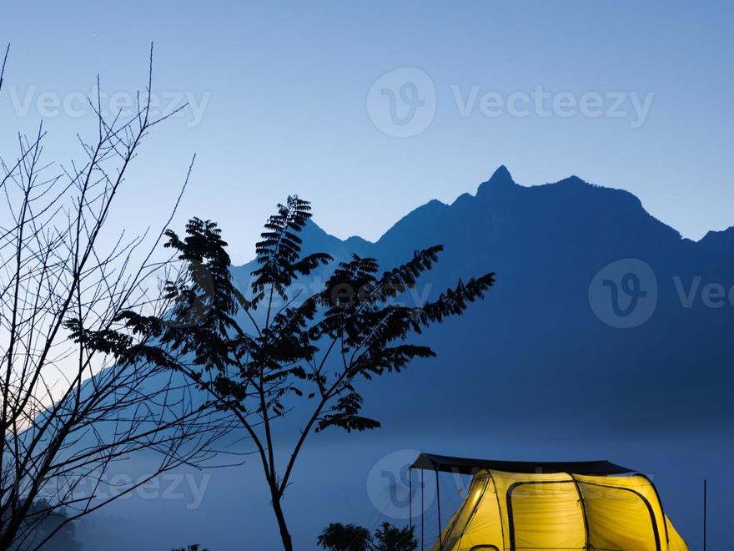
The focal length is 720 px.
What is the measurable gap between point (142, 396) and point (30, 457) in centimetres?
66

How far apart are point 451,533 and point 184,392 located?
13923mm

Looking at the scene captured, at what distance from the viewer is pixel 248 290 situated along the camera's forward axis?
1566 cm

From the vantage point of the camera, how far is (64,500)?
4.10 metres

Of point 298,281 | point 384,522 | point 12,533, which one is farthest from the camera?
point 384,522

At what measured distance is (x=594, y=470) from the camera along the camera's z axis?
18711 millimetres

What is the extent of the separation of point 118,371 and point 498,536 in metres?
13.4

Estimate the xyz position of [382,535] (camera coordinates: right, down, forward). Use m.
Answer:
(0.59, 9.84, 27.00)

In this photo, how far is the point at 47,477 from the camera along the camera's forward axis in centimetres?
420

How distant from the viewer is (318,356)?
14.8m

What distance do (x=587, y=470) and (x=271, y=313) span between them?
9.55 metres

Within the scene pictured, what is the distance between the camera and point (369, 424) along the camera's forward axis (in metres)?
14.5

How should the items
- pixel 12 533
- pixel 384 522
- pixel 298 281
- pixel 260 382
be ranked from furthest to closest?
pixel 384 522 → pixel 298 281 → pixel 260 382 → pixel 12 533

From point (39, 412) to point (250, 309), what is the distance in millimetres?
10752

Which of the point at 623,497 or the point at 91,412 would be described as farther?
the point at 623,497

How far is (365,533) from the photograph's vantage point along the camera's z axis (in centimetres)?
2613

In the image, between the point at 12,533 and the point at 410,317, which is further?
the point at 410,317

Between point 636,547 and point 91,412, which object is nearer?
point 91,412

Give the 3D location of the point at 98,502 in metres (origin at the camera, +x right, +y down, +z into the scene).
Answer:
(-1.51, 1.30, 4.28)

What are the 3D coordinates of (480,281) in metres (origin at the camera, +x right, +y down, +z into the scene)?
(2.20, 0.12, 13.81)

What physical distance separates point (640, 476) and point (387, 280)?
7.95 m

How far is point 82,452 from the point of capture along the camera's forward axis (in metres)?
4.31

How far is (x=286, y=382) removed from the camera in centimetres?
1408
